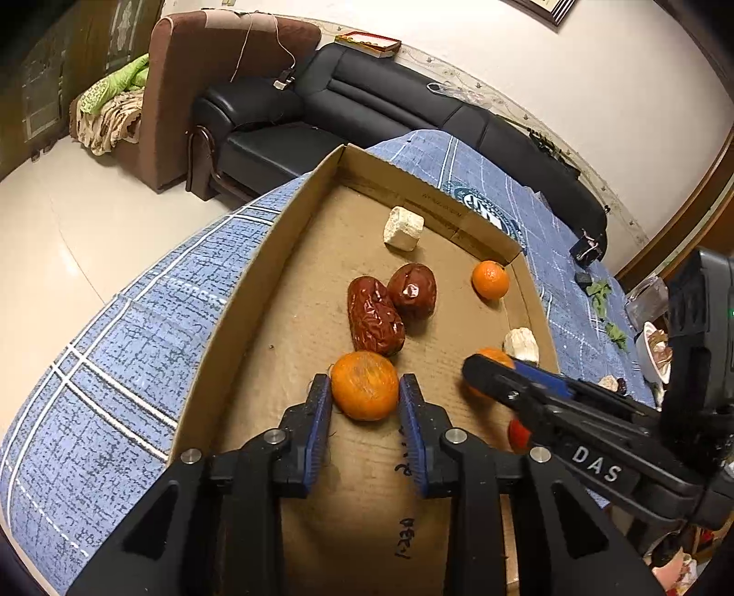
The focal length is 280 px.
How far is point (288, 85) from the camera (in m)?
1.062
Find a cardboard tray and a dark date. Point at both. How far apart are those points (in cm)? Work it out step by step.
Cardboard tray: at (284, 319), depth: about 14.1 cm
Dark date: at (375, 323), depth: about 13.3 cm
Difference across the image: about 4.7 cm
Depth difference = 14.1 - 13.3 = 0.8 cm
Straight-line distance = sqrt(difference across the image^2 + depth difference^2) = sqrt(4.7^2 + 0.8^2) = 4.8 cm
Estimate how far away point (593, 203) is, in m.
1.010
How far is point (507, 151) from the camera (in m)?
1.028
